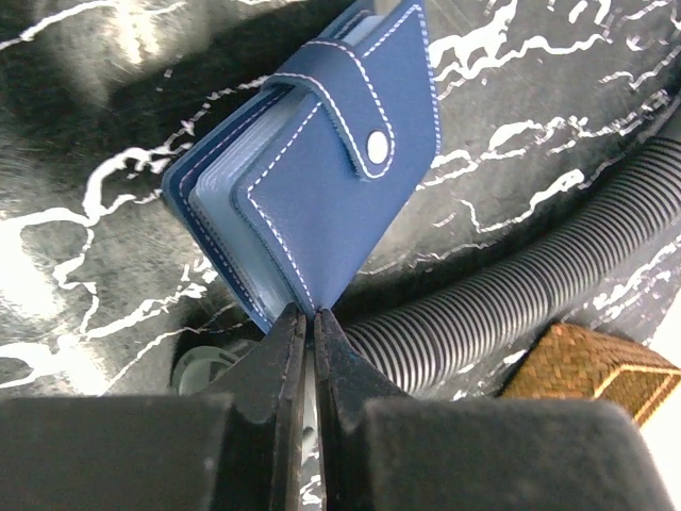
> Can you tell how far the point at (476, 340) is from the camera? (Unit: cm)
About 25.4 cm from the camera.
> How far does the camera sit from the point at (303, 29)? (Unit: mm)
158 mm or so.
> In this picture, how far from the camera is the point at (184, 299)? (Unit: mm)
Its depth is about 185 mm.
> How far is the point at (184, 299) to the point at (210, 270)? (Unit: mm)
I get 16 mm.
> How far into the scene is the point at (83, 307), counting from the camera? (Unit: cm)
Maybe 16.2 cm.
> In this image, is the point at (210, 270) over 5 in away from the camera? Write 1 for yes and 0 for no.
1
